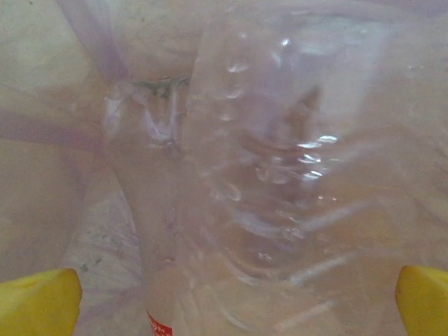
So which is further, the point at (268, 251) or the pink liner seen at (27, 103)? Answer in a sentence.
From the camera's viewpoint, the farther of the point at (268, 251) and the pink liner seen at (27, 103) is the pink liner seen at (27, 103).
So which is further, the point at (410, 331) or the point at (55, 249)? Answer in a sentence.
From the camera's viewpoint, the farther of the point at (410, 331) and the point at (55, 249) is the point at (55, 249).
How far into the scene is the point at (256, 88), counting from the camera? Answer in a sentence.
From the viewpoint of this photo, the point at (256, 88) is 28.0 cm away.
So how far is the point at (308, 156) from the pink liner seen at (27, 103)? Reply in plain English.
Straight-line distance, the point at (308, 156) to the pink liner seen at (27, 103): 25.1 cm.
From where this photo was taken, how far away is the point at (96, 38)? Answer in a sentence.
Seen from the camera, the point at (96, 38) lies at a depth of 30.4 cm.
